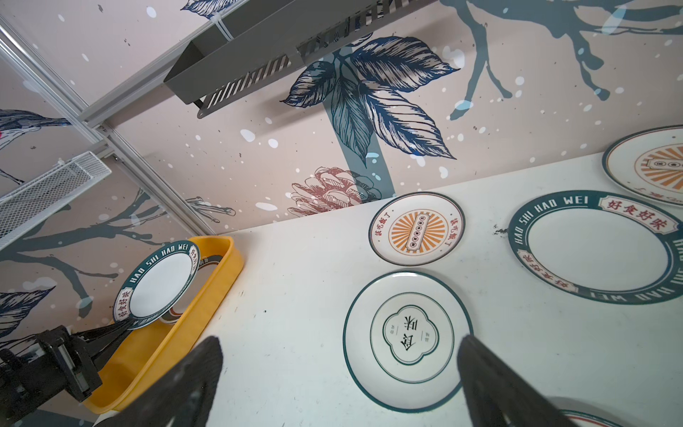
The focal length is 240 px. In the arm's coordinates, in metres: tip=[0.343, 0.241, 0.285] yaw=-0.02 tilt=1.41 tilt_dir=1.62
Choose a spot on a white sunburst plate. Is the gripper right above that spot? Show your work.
White sunburst plate: pixel (416, 230)
Spot straight below the gripper: below the image
Offset right in the image ≈ 0.054 m
Offset up in the image ≈ 0.305 m
Image right, in the arm's axes = (cos(yaw), sin(yaw)) = (cos(-0.02), sin(-0.02)) = (1.000, -0.020)
Image up, in the arm's axes = (-sin(yaw), cos(yaw)) = (0.020, 1.000)
Move = offset right × image right + offset up × image up = 0.054 × (1.000, -0.020) + 0.305 × (0.020, 1.000) = (0.060, 0.304) m
Goal = tip + move = (0.343, 0.241) + (0.060, 0.304) = (0.403, 0.545) m
Distance to move = √(0.060² + 0.304²) = 0.310 m
Lined up (within 0.02 m)? 0.310 ≥ 0.02, so no
